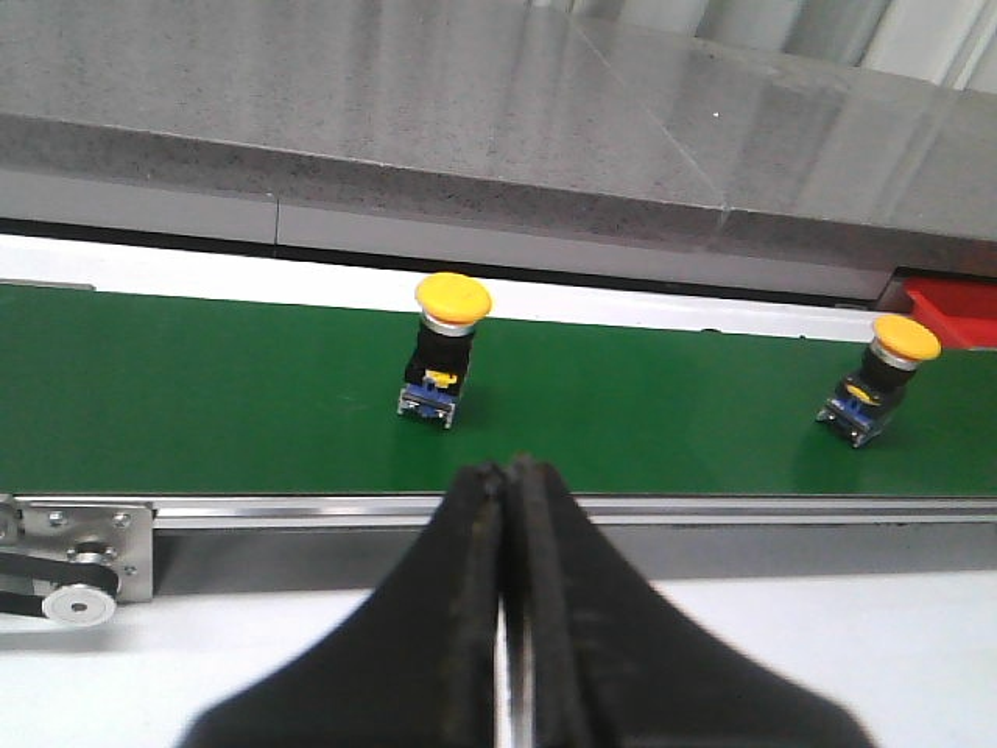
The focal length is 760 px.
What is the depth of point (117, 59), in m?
0.631
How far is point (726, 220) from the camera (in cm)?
66.5
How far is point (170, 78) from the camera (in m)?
0.625
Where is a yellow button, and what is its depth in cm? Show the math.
Pixel: (452, 296)
Opposite edges: (418, 299), (491, 299)
Size in the image = 491 - 418 = 73 px
Actual size ≈ 3.6 cm
Distance = focal length × actual size / size in the image = 760 × 3.6 / 73 = 37.5 cm
